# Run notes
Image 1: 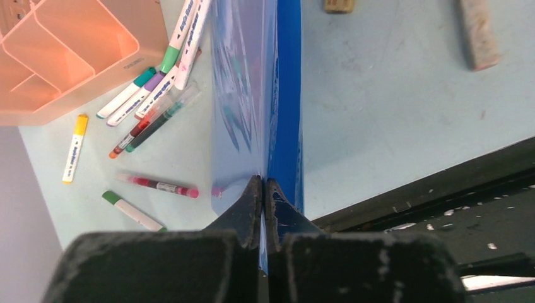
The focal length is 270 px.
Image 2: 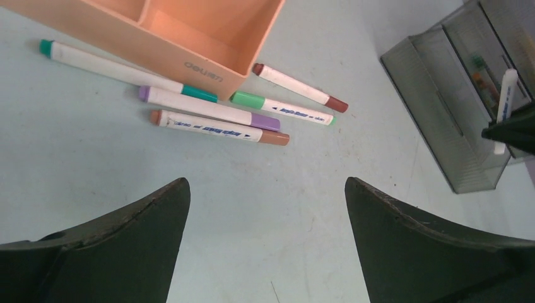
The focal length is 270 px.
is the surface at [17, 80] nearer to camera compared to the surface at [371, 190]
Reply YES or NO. NO
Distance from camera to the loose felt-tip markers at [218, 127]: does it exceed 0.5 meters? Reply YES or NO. NO
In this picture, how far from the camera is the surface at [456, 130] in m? 0.370 meters
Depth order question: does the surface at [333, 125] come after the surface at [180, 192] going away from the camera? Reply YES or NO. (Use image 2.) YES
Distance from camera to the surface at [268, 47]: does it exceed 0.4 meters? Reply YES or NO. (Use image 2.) NO
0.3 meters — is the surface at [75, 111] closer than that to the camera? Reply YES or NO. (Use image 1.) NO
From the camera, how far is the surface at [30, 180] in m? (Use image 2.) 0.159 meters
